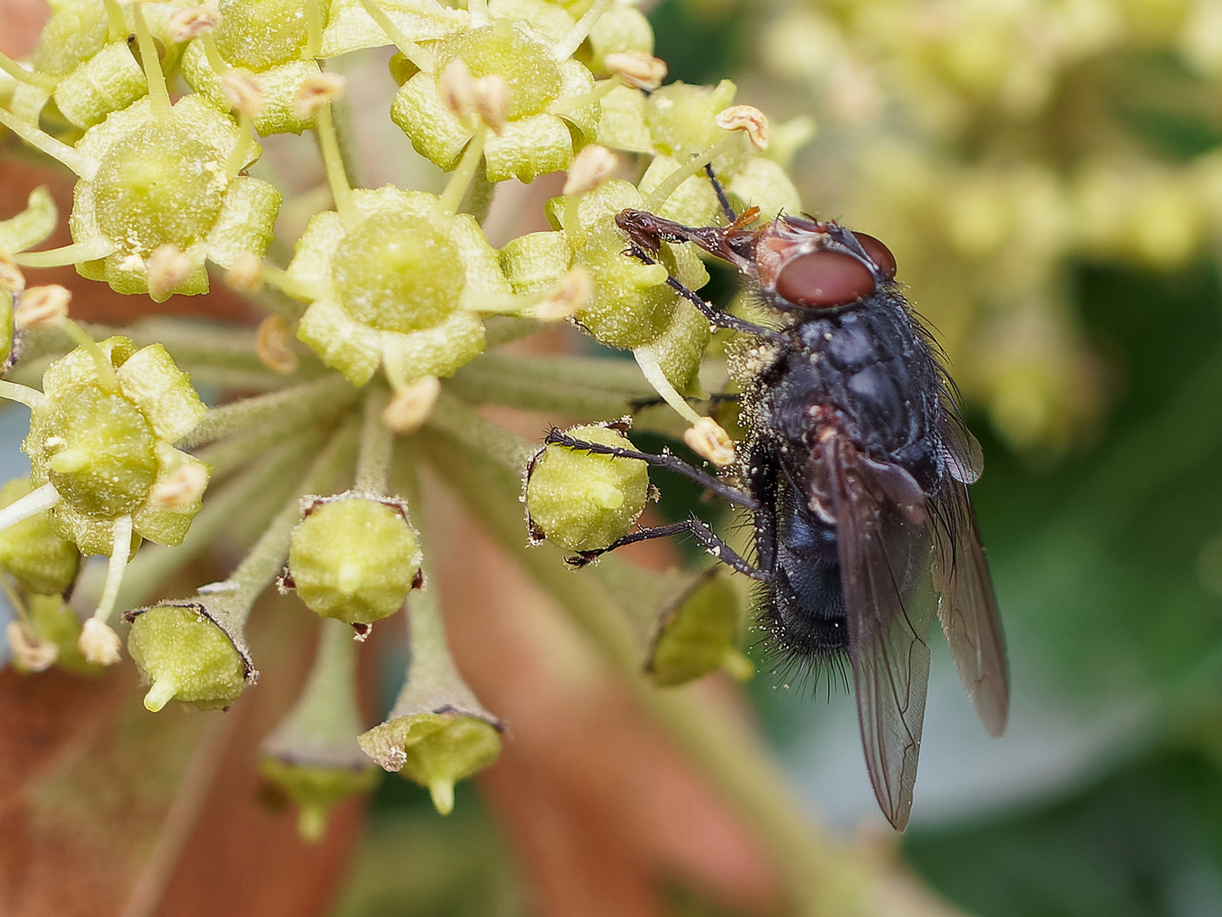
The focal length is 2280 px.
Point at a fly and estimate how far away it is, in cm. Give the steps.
Location: (846, 480)
Edge pixels: (719, 186), (905, 822)
Size in the image = √((905 - 719)² + (822 - 186)²) = 663 px
Real size ≈ 1.3 cm
Distance from the camera = focal length · real size / size in the image = 2280 · 1.3 / 663 = 4.5 cm
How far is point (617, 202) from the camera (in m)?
0.04
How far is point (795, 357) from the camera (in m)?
0.05
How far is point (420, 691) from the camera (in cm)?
4.4
